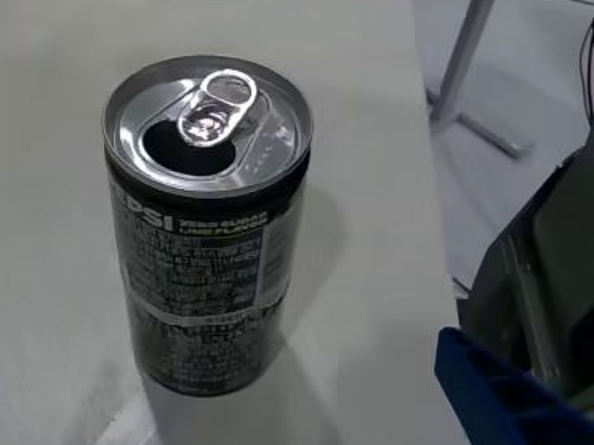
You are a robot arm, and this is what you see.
Question: How about the can, does it exceed 2 centimetres across? Yes or no?
Answer: Yes.

